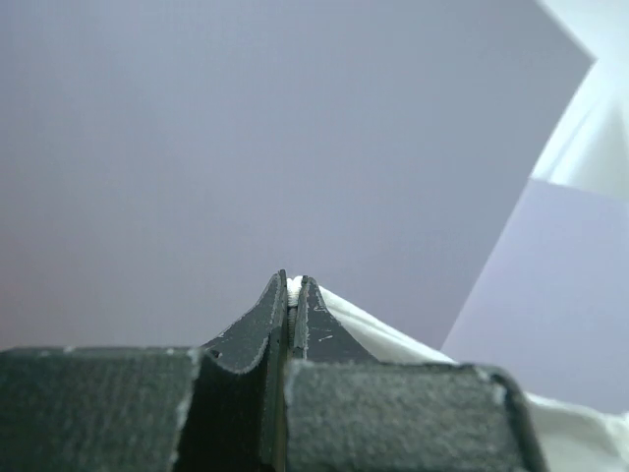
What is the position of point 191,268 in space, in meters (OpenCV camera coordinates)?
(-0.244, 0.061, 0.770)

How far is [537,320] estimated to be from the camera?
929 mm

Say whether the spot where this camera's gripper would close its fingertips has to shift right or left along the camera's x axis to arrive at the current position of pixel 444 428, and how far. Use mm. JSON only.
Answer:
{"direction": "right", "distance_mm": 16}

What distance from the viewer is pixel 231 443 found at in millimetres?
51

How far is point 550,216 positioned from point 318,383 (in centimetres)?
117.3

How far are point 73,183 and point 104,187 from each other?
4.8 cm

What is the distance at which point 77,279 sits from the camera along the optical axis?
2.291ft

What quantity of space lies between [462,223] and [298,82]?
0.567 m

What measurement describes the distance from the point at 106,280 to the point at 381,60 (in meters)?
0.696

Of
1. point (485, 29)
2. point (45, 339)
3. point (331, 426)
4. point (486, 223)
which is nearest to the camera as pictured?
point (331, 426)

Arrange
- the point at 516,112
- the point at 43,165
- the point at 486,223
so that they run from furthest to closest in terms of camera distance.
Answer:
the point at 486,223 > the point at 516,112 > the point at 43,165

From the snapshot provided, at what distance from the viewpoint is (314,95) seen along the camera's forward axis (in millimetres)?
756

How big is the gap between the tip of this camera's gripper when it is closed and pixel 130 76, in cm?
63.1

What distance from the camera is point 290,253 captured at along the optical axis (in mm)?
843

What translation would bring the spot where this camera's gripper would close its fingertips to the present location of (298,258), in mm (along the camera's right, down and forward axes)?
(-27, 26, 706)

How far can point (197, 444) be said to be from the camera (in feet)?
0.123

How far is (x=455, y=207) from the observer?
986mm

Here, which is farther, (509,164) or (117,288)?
(509,164)

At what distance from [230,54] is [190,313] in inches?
20.02

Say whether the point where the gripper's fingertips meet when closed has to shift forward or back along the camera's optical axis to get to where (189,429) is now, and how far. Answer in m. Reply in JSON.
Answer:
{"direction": "back", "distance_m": 0.114}

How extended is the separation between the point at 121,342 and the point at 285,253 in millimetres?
378

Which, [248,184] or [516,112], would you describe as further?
[516,112]

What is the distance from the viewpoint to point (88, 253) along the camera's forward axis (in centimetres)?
69.0

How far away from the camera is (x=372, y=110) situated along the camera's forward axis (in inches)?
32.00

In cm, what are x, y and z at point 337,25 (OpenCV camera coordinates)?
(4.7, -41.0, 73.3)

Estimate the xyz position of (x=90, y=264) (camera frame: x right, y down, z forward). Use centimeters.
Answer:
(-40.6, 4.7, 69.8)

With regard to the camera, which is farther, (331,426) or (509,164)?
(509,164)
